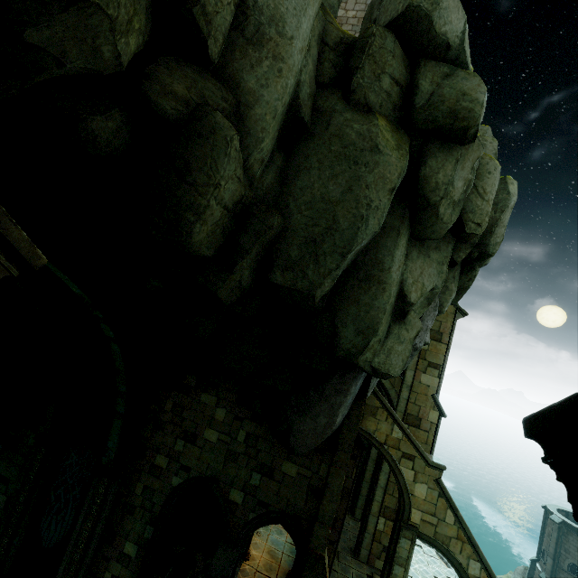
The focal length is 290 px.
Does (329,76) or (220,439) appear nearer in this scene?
(329,76)

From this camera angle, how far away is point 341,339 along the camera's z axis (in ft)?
29.7

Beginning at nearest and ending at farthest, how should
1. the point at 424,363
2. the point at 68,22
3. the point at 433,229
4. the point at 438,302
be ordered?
the point at 68,22 → the point at 433,229 → the point at 438,302 → the point at 424,363

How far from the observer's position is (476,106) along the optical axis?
765 cm

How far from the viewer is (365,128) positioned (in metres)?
7.47

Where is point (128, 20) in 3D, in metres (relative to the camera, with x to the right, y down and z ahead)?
(-2.20, -3.69, 3.97)

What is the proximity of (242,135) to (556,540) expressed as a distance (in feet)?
147

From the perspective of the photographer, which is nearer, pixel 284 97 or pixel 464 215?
pixel 284 97

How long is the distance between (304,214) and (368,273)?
2608 millimetres

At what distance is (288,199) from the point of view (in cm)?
782

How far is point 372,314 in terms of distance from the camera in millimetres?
8812

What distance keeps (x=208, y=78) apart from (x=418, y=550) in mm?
27600

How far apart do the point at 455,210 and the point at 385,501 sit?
1686 centimetres

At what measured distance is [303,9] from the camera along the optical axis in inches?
249

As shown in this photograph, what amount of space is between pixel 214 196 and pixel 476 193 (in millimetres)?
8606

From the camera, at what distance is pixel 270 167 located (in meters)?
7.36

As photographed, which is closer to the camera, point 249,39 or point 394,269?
point 249,39

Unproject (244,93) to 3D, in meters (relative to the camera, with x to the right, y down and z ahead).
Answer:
(-0.95, -4.15, 6.14)

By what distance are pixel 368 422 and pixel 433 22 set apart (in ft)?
48.8

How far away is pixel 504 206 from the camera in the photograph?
1159 centimetres

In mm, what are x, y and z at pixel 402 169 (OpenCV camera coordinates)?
(3030, -3199, 7727)

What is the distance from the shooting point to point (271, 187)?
7.57 meters

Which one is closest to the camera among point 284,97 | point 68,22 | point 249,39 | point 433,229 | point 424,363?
point 68,22
